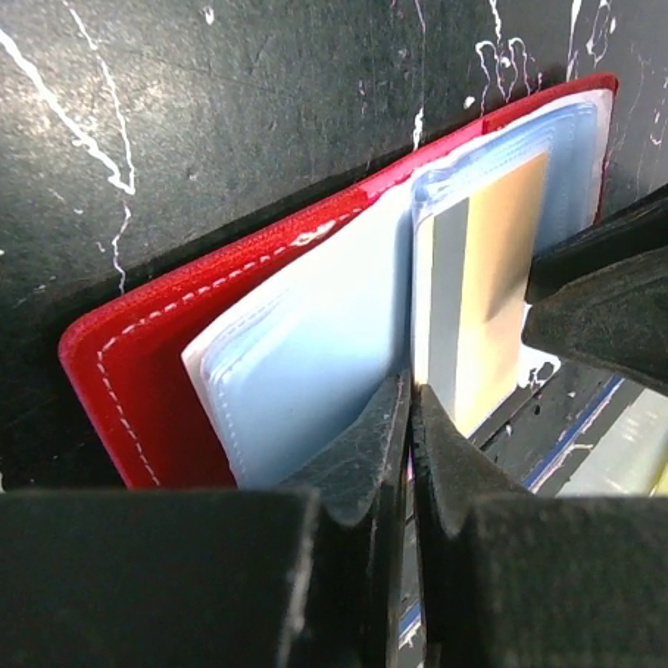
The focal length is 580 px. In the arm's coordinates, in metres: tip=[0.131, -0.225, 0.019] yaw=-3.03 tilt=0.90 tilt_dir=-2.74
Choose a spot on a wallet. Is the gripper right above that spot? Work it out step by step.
Wallet: at (228, 367)
Spot straight below the gripper: (386, 378)
Offset right in the picture: about -0.047 m
Offset up in the picture: about 0.040 m
Picture right, in the arm's axes = (cos(yaw), sin(yaw)) = (cos(-3.03), sin(-3.03)) = (-0.994, -0.111)
Picture up, in the arm's axes = (-sin(yaw), cos(yaw)) = (0.111, -0.994)
Move = offset right * picture right + offset up * picture up = -0.047 * (-0.994, -0.111) + 0.040 * (0.111, -0.994) = (0.051, -0.035) m
New position = tip + move = (0.131, -0.225) + (0.051, -0.035) = (0.182, -0.260) m
Distance to move = sqrt(0.051^2 + (-0.035)^2) = 0.062 m
Lined up (within 0.02 m)? 0.062 >= 0.02, so no
